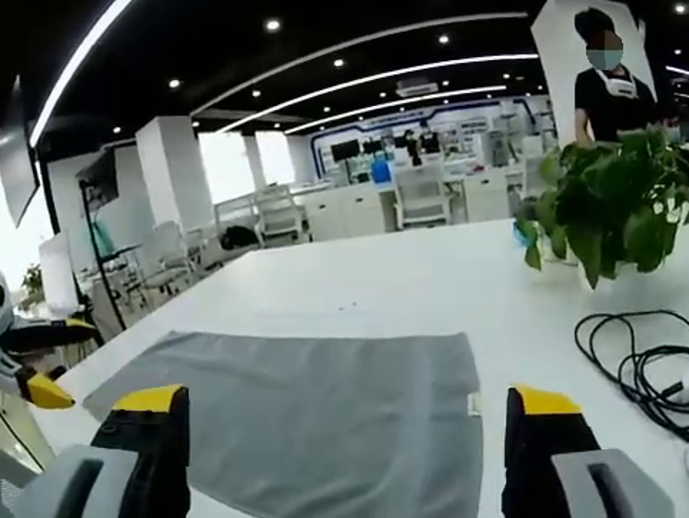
How far does the spot at pixel (573, 153) lie from the point of view of this shot? Report lengths in m. Number only.
0.39
How far does the spot at pixel (356, 306) lie from the point of view of this shot? Report lengths in m. Number only.
0.65
How far does the spot at pixel (428, 212) lie from the point of view of this shot? Report lengths in m. Number only.
2.73
How far does the spot at pixel (96, 181) lie from the point of view of this shot? Report lengths in m. Number only.
1.54
How far does the spot at pixel (448, 120) lie from the point of view of this shot? Report lengths in m. Number only.
5.69
How far does the spot at pixel (262, 62) lie from the point of view of this shot? Report lengths in m. Number only.
3.57
